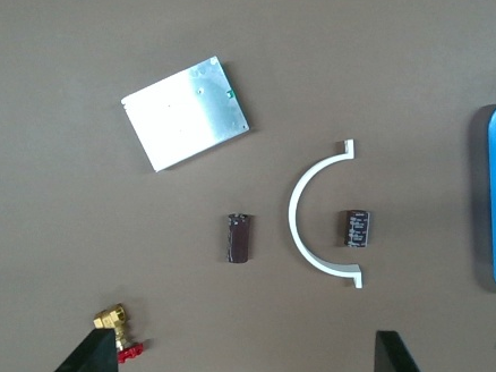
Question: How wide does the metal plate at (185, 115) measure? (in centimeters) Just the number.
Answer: 12.9

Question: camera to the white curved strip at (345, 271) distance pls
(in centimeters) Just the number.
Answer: 59.3

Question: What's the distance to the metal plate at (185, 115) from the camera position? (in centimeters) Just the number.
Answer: 54.4

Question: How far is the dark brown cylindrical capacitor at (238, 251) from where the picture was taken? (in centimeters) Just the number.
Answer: 58.0

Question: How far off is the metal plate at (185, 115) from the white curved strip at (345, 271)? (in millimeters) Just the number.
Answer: 294

